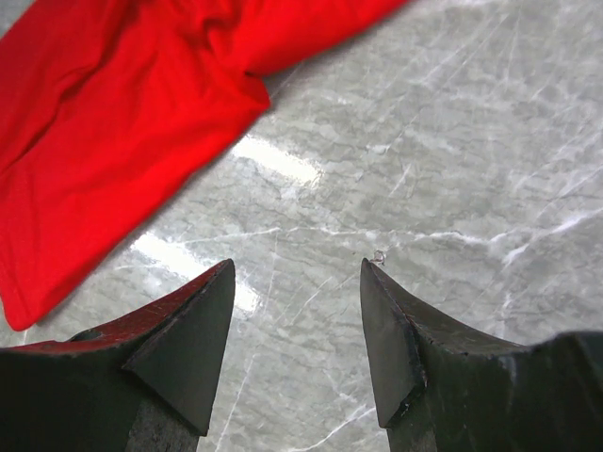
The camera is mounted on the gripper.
### Between the spot at (531, 149) and the spot at (99, 341), which is at greater depth? Reply in plain English.
Given the spot at (531, 149) and the spot at (99, 341), the farther one from the lens is the spot at (531, 149).

### What is the distance between the camera and the spot at (512, 56)? Report lengths in centimeters. A rough figure will do. Reply in plain English.
From the lens, the spot at (512, 56) is about 27 centimetres away.

### How far does the camera sit from the spot at (302, 266)? Report lengths in centimeters. A rough figure will do. Reply in plain English.
The camera is separated from the spot at (302, 266) by 29 centimetres.

